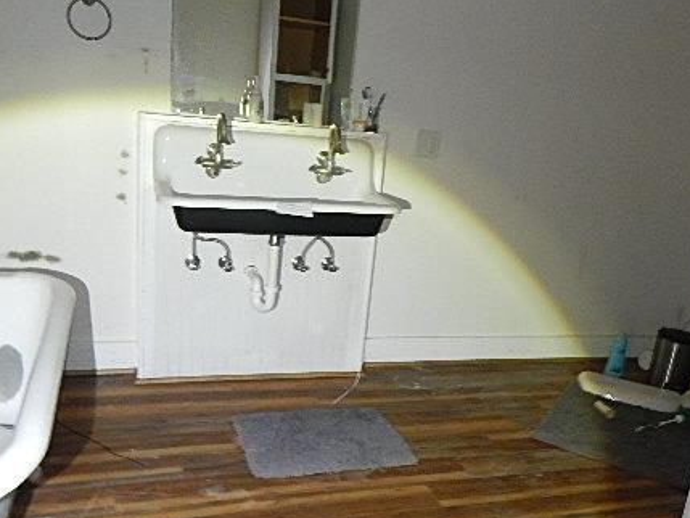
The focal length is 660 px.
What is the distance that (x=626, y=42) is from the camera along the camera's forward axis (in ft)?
11.5

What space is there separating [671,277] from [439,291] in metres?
1.53

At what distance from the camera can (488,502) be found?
2277mm

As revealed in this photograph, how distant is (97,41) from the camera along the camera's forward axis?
107 inches

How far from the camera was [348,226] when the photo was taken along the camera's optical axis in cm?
276

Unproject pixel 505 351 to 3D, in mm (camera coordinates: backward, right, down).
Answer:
(-3714, 912, 527)

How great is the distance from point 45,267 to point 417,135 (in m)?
1.79

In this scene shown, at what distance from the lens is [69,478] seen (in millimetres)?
2196

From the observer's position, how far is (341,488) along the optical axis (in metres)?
2.28

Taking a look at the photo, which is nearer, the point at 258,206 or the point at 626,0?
the point at 258,206

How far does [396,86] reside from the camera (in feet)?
10.3

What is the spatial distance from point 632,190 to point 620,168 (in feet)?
0.53

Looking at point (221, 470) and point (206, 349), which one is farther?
point (206, 349)

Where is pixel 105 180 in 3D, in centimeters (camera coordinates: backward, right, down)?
(-285, -102, -33)

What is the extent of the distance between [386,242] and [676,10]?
1963mm

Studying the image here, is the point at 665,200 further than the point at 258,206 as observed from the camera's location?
Yes

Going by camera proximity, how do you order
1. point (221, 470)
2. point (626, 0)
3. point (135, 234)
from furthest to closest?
point (626, 0)
point (135, 234)
point (221, 470)

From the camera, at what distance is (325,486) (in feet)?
7.46

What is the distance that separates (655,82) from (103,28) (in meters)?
2.77

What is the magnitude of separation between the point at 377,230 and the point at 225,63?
3.14ft

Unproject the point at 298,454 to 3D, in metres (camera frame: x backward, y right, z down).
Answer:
(-2.46, -0.18, 0.74)

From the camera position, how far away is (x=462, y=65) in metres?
3.22

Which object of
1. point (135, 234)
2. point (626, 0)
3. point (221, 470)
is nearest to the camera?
point (221, 470)
